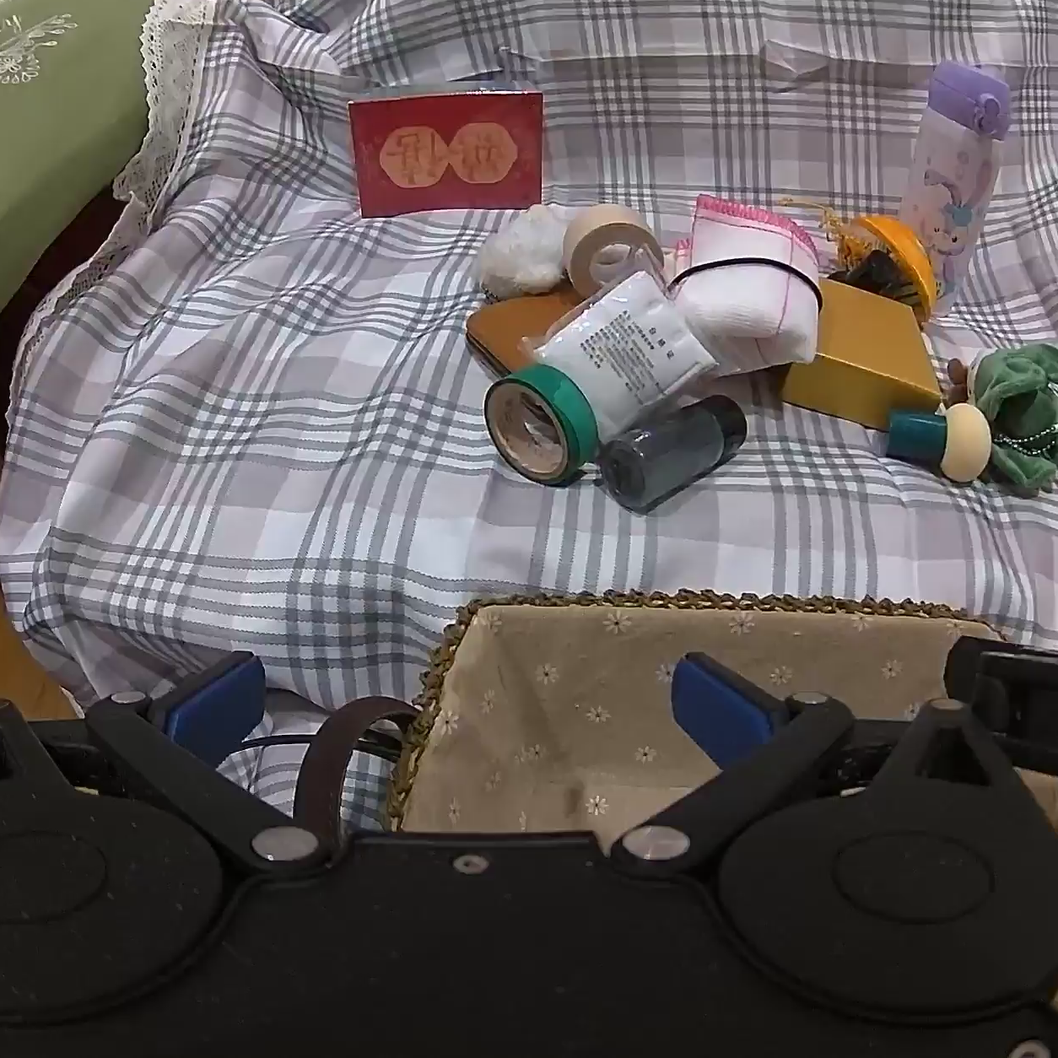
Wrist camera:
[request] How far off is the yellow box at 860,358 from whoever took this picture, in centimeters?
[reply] 26.1 centimeters
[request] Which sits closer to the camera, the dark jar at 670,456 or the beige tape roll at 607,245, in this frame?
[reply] The dark jar
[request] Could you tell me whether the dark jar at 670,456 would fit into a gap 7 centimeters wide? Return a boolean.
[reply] True
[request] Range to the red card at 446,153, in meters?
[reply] 0.406 meters
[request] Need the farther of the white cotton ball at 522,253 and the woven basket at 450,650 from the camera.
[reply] The white cotton ball
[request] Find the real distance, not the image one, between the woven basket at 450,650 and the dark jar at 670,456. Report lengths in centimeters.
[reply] 11.2 centimeters
